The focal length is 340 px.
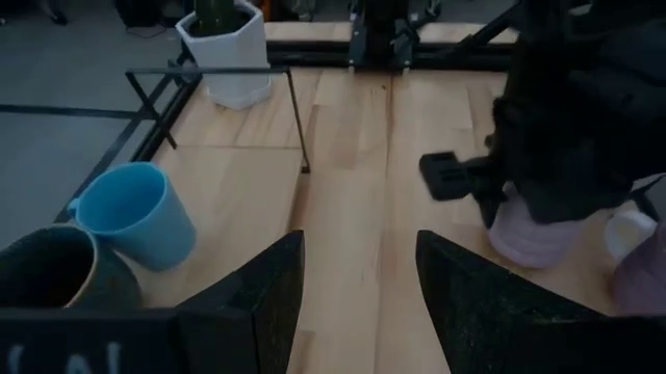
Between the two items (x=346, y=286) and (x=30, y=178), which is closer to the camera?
(x=346, y=286)

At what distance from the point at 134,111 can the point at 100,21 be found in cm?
150.4

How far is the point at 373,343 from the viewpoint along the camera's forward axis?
1.204 ft

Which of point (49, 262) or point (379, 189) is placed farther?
point (379, 189)

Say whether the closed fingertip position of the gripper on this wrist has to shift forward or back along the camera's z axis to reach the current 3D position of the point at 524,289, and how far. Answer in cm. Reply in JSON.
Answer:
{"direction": "back", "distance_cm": 4.2}

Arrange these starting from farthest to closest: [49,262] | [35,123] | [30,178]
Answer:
1. [35,123]
2. [30,178]
3. [49,262]

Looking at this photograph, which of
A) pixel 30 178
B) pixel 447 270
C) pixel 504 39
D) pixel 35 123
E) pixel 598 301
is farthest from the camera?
pixel 35 123

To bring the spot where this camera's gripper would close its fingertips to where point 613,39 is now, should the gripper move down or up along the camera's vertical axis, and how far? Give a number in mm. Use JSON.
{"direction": "up", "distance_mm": 110}

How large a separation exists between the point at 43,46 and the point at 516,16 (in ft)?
12.022

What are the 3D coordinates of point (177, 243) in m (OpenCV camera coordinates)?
(-0.173, 0.059, 0.367)

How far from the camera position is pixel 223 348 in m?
0.047

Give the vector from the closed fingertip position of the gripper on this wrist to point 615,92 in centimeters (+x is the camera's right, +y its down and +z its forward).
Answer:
(15.2, -7.5, 8.3)

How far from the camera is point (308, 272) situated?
0.422 m

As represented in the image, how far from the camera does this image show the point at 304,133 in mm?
580

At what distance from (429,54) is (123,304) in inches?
25.41

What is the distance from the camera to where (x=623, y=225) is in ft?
1.192

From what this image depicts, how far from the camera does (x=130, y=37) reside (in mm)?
2722

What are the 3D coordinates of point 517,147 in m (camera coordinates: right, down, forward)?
(0.146, -0.035, 0.268)

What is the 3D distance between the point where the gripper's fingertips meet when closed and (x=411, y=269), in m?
0.329

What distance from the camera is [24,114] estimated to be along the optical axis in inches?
84.85

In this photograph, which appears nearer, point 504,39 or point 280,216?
point 280,216

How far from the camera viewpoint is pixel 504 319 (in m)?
0.061

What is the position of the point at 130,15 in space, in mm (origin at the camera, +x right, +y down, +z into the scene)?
(-1727, -1481, 2810)

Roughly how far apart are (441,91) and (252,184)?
397 mm

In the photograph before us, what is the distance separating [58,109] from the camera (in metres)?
2.170

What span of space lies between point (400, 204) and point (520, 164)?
0.219 metres

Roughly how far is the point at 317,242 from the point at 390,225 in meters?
0.101
